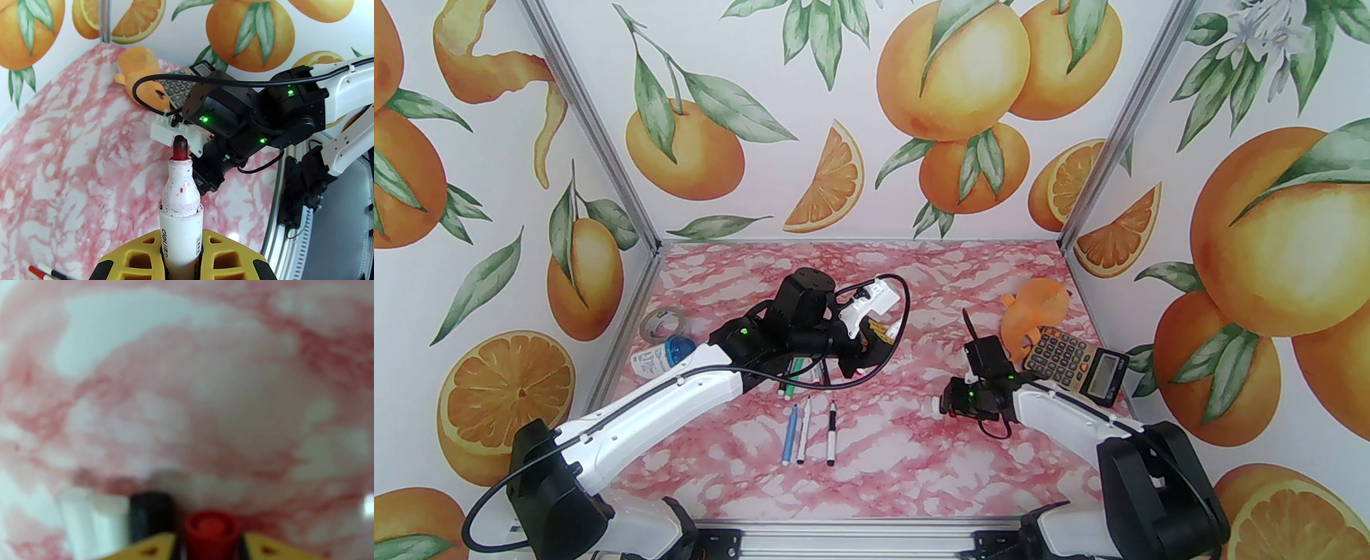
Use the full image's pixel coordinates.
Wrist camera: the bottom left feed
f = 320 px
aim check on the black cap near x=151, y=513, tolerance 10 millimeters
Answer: no
